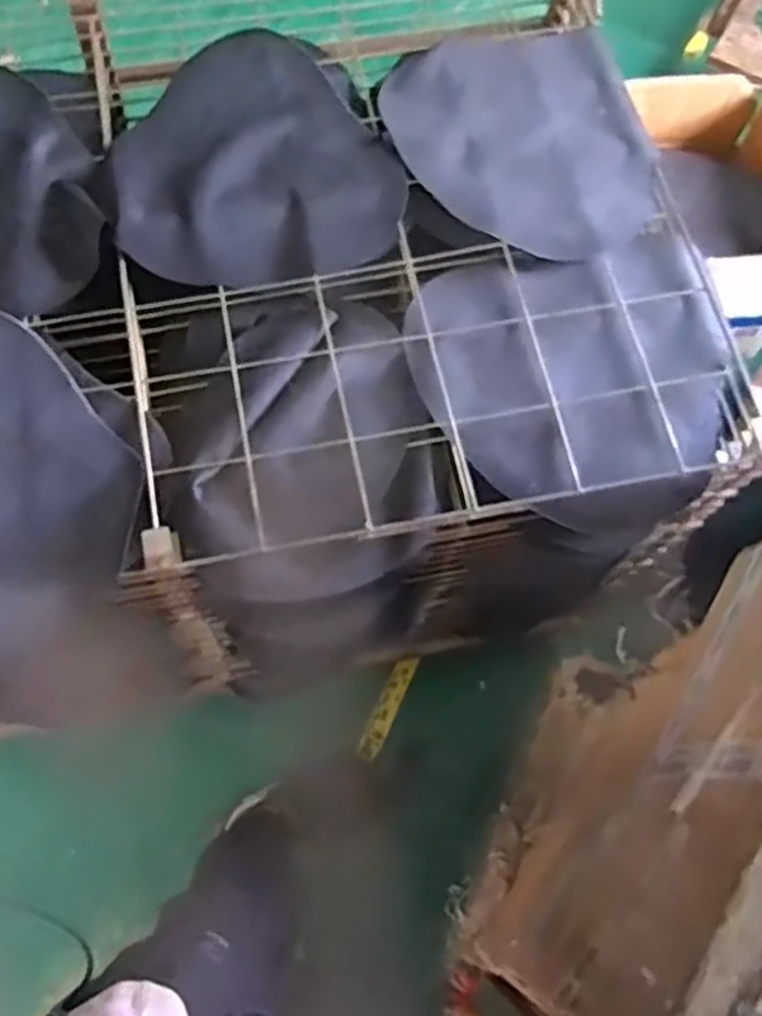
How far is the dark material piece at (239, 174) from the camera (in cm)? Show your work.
Edges: (105, 171), (405, 171)
Real size ≈ 32.9 cm
Size in pixels = 405 - 105 = 300 px
Focal length ≈ 810 px
Depth = focal length * real size / size in pixels = 810 * 32.9 / 300 = 88.8 cm
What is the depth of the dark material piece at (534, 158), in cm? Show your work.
Edges: (392, 144), (651, 144)
Real size ≈ 29.2 cm
Size in pixels = 651 - 392 = 259 px
Depth = focal length * real size / size in pixels = 810 * 29.2 / 259 = 91.3 cm
